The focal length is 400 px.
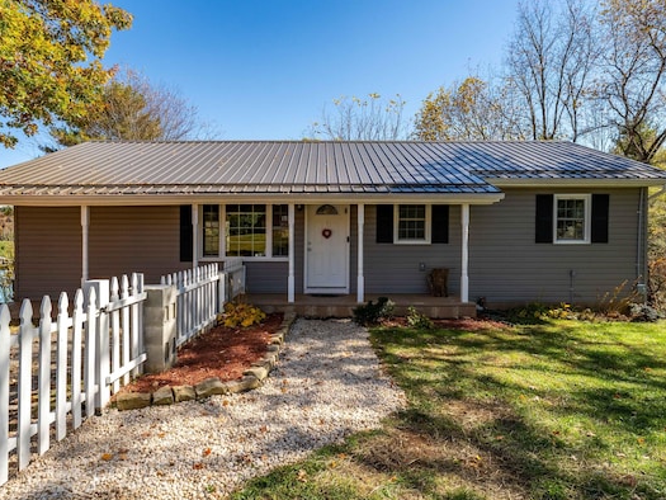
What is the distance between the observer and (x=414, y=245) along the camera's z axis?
926cm

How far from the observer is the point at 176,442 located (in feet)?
9.76

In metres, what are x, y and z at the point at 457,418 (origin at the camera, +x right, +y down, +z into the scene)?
(1.08, 1.47, 3.60)

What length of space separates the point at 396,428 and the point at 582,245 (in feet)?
26.3

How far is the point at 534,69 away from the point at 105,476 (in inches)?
937

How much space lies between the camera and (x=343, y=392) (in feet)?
13.5

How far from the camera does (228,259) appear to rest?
29.5ft

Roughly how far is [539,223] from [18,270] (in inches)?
470

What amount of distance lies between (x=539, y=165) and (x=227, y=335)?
7943mm

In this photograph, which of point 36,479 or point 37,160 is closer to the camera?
point 36,479

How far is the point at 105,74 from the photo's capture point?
484 inches

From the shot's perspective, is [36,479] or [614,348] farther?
[614,348]

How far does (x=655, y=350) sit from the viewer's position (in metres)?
6.14

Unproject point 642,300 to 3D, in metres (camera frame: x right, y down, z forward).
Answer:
(6.81, 1.10, 9.24)

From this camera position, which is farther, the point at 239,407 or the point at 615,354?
the point at 615,354

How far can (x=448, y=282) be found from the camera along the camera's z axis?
30.5ft

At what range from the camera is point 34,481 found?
2.42 m

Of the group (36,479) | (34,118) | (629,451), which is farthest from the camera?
(34,118)

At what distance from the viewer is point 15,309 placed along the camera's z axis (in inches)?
308

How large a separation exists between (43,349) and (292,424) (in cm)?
196

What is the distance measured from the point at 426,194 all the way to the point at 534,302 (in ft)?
12.6

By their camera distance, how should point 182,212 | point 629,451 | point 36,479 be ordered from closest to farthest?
1. point 36,479
2. point 629,451
3. point 182,212

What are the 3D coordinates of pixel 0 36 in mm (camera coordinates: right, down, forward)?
(-7176, -4616, 8163)
